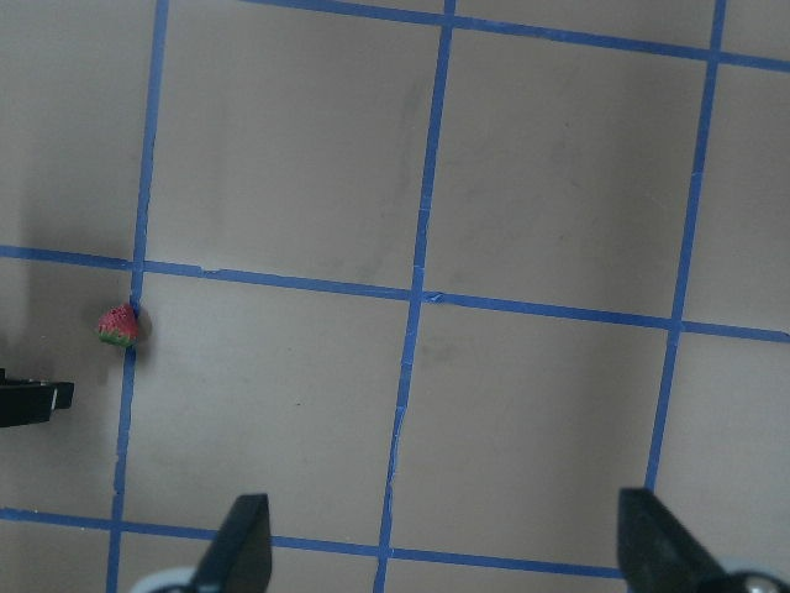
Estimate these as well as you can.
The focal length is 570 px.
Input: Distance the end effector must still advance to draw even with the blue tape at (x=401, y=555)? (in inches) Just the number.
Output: 13.5
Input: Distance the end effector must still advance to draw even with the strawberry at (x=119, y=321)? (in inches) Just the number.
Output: 12.4
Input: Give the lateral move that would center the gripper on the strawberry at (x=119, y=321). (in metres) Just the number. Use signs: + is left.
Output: 0.246
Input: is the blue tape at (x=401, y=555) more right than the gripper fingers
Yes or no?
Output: No
